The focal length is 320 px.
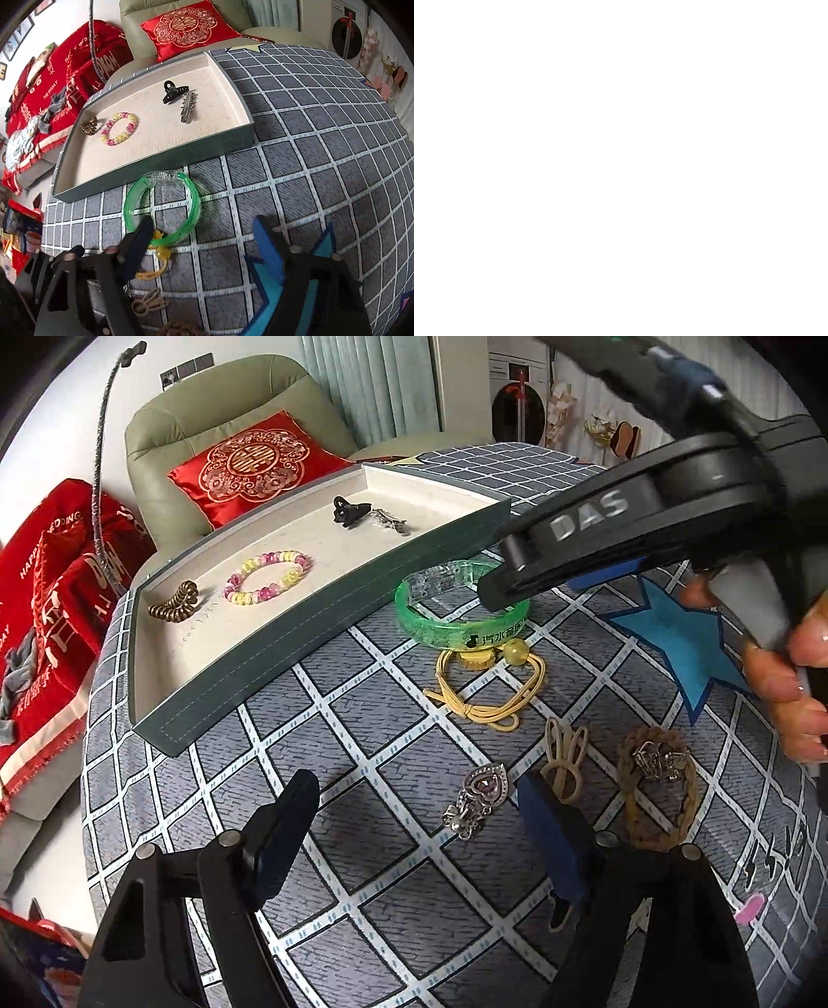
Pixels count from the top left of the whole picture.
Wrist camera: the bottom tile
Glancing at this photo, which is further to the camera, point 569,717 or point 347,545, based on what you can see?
point 347,545

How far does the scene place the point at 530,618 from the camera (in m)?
0.175

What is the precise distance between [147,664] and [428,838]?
22.4 cm

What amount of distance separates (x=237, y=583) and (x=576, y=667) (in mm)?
255

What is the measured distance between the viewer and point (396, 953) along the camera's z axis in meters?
0.087

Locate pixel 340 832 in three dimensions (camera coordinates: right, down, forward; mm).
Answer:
(-31, 58, 117)

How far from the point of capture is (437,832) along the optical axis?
0.376 feet

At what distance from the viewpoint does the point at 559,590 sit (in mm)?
188

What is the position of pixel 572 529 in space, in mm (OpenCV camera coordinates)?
(42, -43, 72)

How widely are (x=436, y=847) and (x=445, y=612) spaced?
0.128 meters

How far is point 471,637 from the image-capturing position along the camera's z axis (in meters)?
0.147

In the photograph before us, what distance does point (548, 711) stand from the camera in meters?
0.140

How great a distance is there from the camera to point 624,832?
102 millimetres

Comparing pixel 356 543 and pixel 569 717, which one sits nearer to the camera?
pixel 569 717

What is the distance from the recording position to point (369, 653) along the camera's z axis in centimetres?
17.1

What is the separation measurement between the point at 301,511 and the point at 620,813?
0.378 m

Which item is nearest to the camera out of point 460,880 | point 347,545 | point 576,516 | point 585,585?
point 576,516
